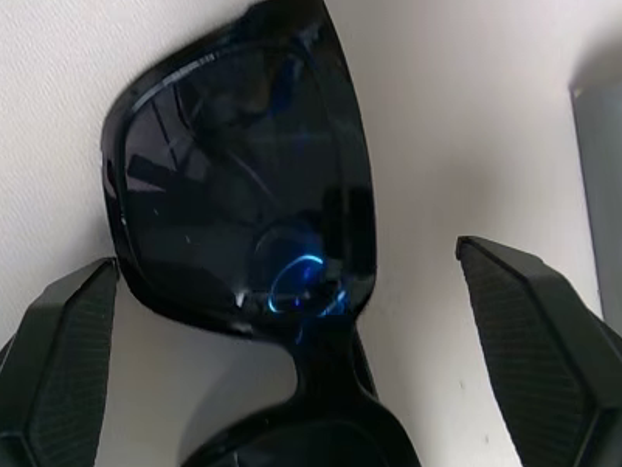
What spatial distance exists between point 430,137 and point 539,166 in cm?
2.9

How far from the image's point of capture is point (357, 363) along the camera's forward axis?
12.3 centimetres

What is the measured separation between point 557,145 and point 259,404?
96 millimetres

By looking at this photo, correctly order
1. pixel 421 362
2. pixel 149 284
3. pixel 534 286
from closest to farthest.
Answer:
pixel 534 286
pixel 149 284
pixel 421 362

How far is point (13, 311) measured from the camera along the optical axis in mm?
118

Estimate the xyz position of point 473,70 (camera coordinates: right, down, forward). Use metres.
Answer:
(0.039, -0.039, 0.151)

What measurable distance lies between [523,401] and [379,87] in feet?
0.251

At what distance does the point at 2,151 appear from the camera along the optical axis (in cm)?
11.9

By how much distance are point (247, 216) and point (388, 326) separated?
0.146 feet

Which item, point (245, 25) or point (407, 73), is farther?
point (407, 73)

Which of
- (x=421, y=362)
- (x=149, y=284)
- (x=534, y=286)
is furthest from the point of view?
(x=421, y=362)

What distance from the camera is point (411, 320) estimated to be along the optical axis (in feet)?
0.471

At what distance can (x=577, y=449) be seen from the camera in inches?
3.25

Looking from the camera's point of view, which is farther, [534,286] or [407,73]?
[407,73]

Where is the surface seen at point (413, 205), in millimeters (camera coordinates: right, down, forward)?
(23, -6, 145)

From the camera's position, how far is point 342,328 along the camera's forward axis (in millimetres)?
121

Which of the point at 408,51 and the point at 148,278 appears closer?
the point at 148,278

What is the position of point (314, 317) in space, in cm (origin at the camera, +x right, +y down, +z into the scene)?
(0.0, 1.7, 12.1)

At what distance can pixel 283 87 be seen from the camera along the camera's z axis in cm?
12.1

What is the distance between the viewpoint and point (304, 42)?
0.121 meters

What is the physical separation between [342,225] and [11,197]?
6.7 centimetres

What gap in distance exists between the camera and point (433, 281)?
5.73 inches

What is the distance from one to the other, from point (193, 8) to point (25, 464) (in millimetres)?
98
